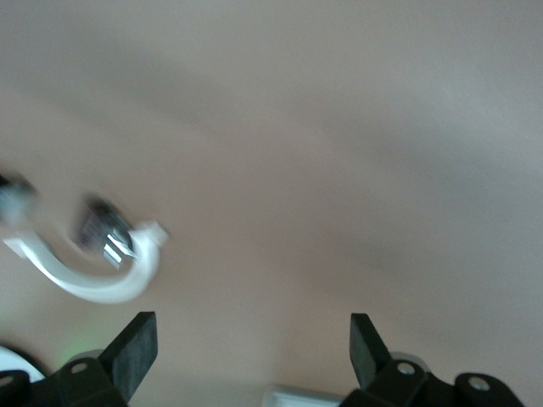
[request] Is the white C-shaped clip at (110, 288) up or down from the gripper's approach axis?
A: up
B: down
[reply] B
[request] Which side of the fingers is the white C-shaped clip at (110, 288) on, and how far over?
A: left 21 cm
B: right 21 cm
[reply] A
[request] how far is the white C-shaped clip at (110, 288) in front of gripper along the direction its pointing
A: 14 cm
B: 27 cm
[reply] B
